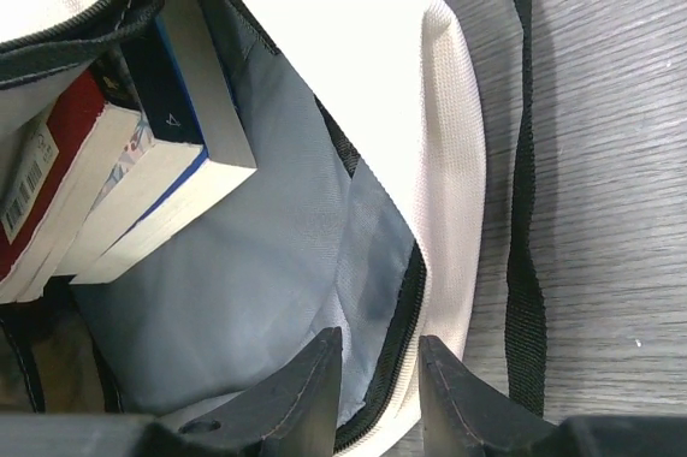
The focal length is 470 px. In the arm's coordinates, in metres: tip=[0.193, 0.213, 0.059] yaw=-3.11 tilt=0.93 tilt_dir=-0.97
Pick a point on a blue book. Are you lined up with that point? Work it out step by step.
Blue book: pixel (194, 90)
Going straight down, the gripper lands at: (379, 344)
Offset right in the picture ≈ -0.109 m
Offset up in the picture ≈ 0.096 m
Picture right, in the arm's axes = (cos(yaw), sin(yaw)) = (cos(-3.11), sin(-3.11)) = (-1.000, -0.032)
Picture up, in the arm's axes = (-sin(yaw), cos(yaw)) = (0.032, -1.000)
Move = offset right × picture right + offset up × picture up = -0.109 × (-1.000, -0.032) + 0.096 × (0.032, -1.000) = (0.112, -0.093) m
Goal = tip + move = (0.193, 0.213) + (0.112, -0.093) = (0.305, 0.120) m
Distance to move = √(0.112² + (-0.093)²) = 0.146 m
Lined up (within 0.02 m)? 0.146 ≥ 0.02, so no
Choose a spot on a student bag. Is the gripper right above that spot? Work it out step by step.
Student bag: pixel (451, 158)
Going straight down, the gripper lands at: (379, 344)
Offset right in the picture ≈ 0.022 m
Offset up in the picture ≈ 0.057 m
Picture right, in the arm's axes = (cos(yaw), sin(yaw)) = (cos(-3.11), sin(-3.11)) = (-1.000, -0.032)
Picture up, in the arm's axes = (-sin(yaw), cos(yaw)) = (0.032, -1.000)
Move = offset right × picture right + offset up × picture up = 0.022 × (-1.000, -0.032) + 0.057 × (0.032, -1.000) = (-0.020, -0.058) m
Goal = tip + move = (0.193, 0.213) + (-0.020, -0.058) = (0.173, 0.155) m
Distance to move = √((-0.020)² + (-0.058)²) = 0.061 m
Lined up (within 0.02 m)? 0.061 ≥ 0.02, so no
